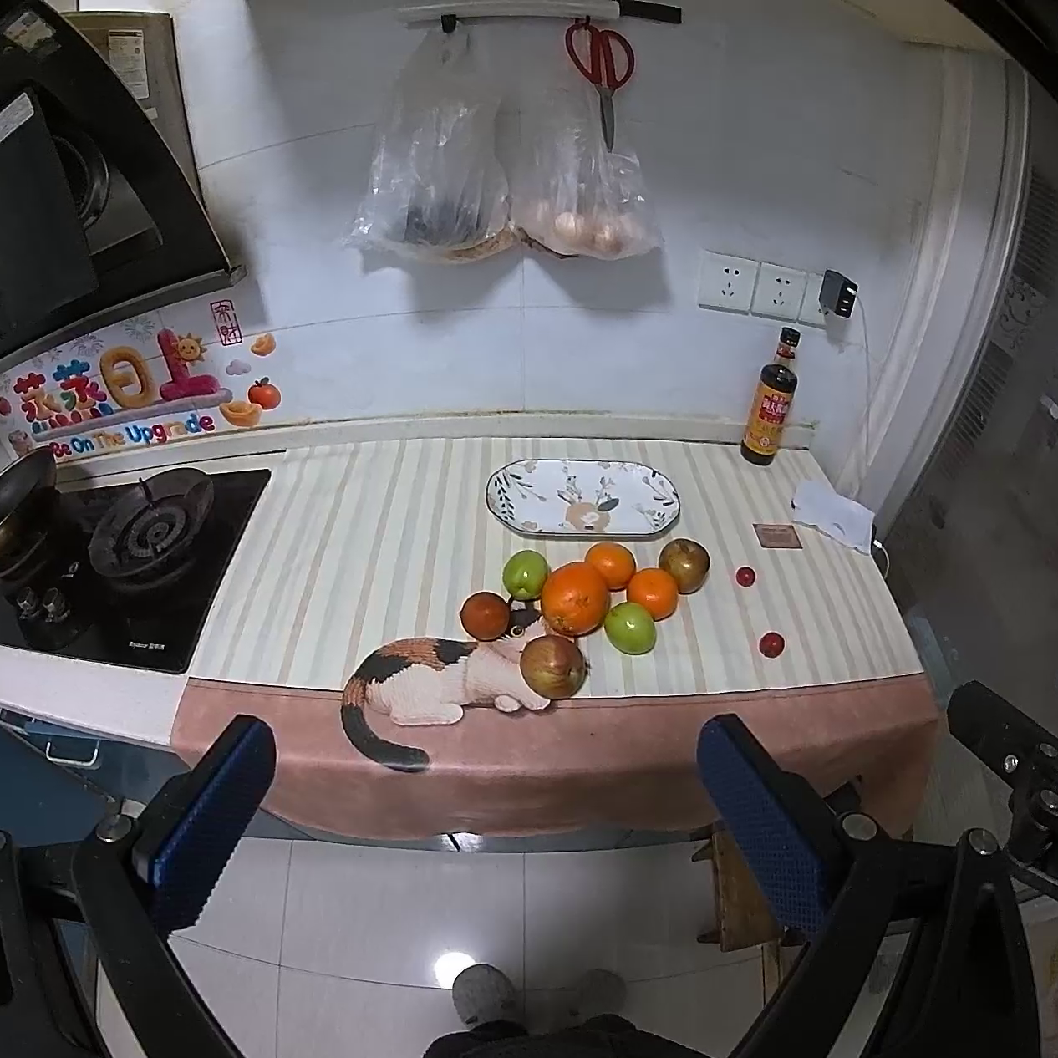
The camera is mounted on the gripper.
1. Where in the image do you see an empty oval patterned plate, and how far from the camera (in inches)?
(582, 498), 28.7 in
